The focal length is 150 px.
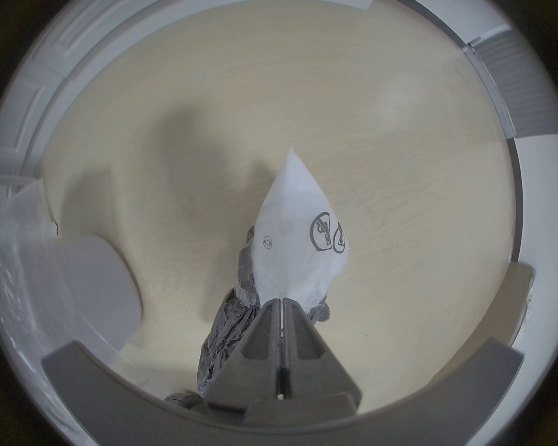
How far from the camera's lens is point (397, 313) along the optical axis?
20.8cm

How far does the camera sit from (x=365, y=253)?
0.612 feet

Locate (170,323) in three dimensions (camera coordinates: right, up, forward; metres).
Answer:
(-0.168, -0.155, 0.173)

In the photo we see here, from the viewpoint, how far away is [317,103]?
0.527 feet

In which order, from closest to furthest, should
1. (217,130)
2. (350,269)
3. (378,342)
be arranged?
(217,130) → (350,269) → (378,342)

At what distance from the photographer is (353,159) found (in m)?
0.172

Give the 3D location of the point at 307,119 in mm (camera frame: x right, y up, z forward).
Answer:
(35, 128, 162)

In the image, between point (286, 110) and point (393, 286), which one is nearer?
point (286, 110)

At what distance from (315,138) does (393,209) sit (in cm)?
14.8

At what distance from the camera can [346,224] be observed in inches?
7.07

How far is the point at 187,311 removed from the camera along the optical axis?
0.568ft

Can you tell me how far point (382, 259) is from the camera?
0.191m

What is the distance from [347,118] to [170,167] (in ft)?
0.773

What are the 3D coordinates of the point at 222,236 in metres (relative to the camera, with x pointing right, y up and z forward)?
(-0.066, -0.015, 0.168)

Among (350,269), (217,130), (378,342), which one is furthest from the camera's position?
(378,342)

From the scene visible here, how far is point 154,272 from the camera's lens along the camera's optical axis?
16.5cm

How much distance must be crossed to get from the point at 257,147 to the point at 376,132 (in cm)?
16.9

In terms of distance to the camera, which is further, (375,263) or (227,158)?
(375,263)

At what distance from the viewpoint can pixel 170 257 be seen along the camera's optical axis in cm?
16.5

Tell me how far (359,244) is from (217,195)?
18.8 centimetres

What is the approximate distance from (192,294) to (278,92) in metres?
0.286

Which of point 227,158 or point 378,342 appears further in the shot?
point 378,342

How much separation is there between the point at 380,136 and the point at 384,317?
296 mm
